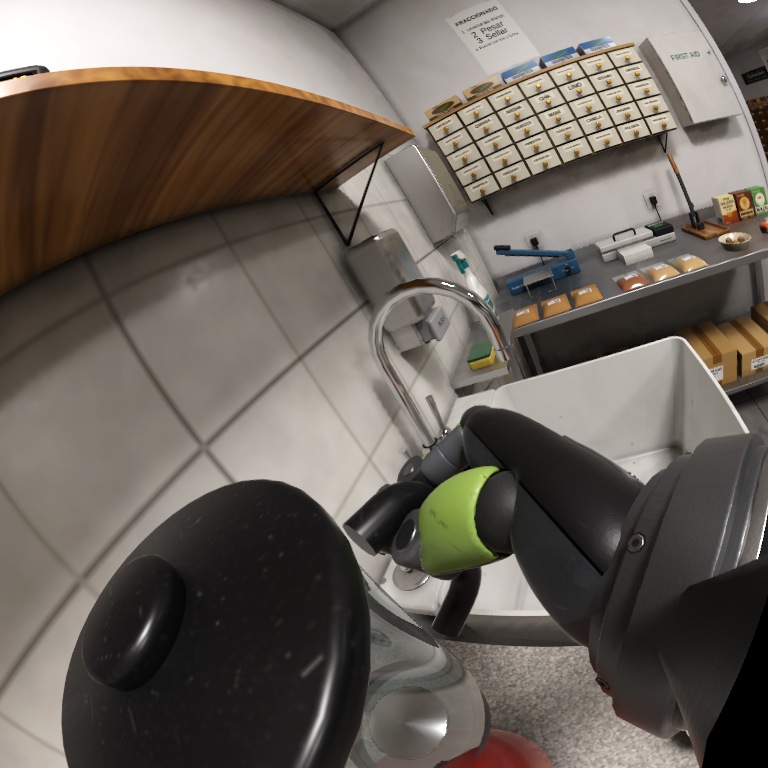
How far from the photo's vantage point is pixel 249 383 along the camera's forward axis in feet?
1.287

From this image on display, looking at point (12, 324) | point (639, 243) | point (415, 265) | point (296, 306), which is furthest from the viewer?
point (639, 243)

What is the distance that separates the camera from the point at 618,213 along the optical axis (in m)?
1.217

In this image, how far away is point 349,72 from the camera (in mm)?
1045

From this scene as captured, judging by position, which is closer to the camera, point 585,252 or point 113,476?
point 113,476

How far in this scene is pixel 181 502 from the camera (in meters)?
0.283

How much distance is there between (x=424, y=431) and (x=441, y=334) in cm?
19.9

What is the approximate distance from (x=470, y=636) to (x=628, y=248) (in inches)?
60.34

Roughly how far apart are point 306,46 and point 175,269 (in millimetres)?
1264

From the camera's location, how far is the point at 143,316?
0.960 ft

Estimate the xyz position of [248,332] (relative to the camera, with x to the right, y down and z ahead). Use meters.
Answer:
(-0.177, -0.067, 0.408)

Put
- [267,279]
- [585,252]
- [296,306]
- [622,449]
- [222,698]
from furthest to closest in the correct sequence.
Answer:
[585,252] → [622,449] → [296,306] → [267,279] → [222,698]

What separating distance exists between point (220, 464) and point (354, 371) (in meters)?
0.288

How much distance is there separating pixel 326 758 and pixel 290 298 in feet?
1.677

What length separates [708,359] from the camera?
905 mm

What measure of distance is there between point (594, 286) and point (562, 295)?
0.139 metres

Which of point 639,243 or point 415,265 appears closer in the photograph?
point 415,265

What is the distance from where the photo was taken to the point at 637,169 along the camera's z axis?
1047 mm

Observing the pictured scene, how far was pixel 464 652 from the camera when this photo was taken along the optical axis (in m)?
0.332

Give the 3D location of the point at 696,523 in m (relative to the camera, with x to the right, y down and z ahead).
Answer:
(0.046, 0.020, 0.031)

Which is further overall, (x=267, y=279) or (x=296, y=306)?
(x=296, y=306)

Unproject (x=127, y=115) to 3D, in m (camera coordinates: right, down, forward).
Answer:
(-0.176, -0.184, 0.126)

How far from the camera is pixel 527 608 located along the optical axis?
553 millimetres
